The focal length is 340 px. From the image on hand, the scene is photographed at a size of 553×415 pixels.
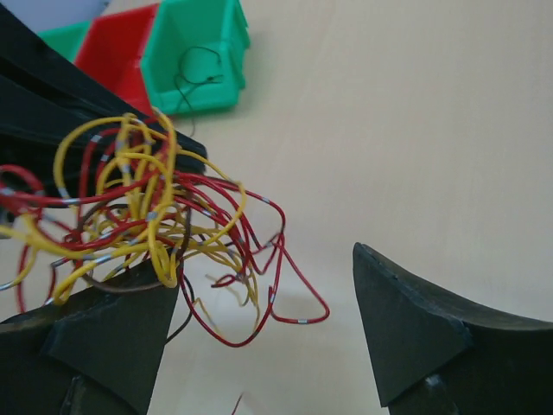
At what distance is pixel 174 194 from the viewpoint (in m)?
0.132

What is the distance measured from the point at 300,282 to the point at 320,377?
3.43 inches

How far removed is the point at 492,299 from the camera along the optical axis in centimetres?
28.9

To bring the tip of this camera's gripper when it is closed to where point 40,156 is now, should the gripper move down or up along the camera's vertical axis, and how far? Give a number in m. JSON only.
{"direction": "up", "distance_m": 0.041}

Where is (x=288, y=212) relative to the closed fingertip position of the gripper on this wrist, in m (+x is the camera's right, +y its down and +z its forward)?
(0.016, -0.017, 0.229)

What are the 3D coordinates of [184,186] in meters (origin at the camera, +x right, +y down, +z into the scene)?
(-0.037, -0.009, 0.136)

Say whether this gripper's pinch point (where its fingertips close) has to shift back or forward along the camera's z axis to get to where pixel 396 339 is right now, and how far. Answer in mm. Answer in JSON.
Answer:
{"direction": "back", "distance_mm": 55}

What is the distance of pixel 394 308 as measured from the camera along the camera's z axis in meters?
0.095

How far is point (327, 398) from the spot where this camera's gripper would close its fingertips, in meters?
0.201

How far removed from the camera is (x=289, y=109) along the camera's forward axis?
449 mm

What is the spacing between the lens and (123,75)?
0.573 meters

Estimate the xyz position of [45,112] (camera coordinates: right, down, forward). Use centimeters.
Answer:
(-8.6, -3.6, 12.5)

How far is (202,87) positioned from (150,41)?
106mm

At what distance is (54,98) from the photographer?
13.2 centimetres

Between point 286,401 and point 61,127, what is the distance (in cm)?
27.0

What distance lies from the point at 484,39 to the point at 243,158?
338 mm

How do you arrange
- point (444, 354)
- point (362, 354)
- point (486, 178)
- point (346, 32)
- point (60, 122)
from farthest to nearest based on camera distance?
point (346, 32) > point (486, 178) > point (362, 354) > point (60, 122) > point (444, 354)

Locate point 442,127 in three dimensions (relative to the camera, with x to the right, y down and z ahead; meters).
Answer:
(0.184, -0.092, 0.380)

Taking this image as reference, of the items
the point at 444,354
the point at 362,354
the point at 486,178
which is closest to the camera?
the point at 444,354

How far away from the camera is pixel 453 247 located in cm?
31.7

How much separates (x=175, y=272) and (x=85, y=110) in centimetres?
7.6

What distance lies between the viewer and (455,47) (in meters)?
0.429

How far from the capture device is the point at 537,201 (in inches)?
12.51

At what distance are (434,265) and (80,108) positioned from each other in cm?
30.0

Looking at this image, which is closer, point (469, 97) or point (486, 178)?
point (486, 178)

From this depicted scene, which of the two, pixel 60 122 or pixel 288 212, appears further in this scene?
pixel 288 212

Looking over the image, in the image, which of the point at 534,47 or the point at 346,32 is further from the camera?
the point at 346,32
